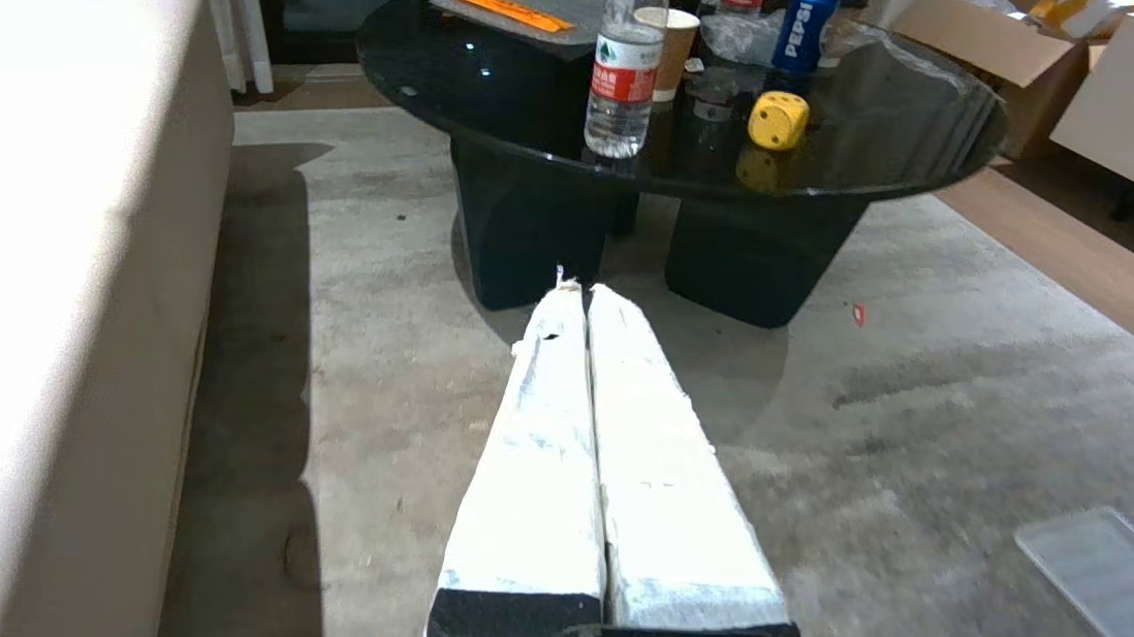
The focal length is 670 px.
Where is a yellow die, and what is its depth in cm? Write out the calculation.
Position in the image: (779, 117)
Edges: (766, 148), (789, 92)
Apparent size = √((789 - 766)² + (148 - 92)²) = 61 px
Actual size ≈ 6.3 cm
Distance from the camera = focal length × actual size / apparent size = 670 × 6.3 / 61 = 69.2 cm
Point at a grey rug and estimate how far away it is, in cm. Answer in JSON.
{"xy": [953, 421], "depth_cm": 105.6}
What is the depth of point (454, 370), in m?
1.068
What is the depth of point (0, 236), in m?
0.540
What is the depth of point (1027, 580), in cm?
84.8
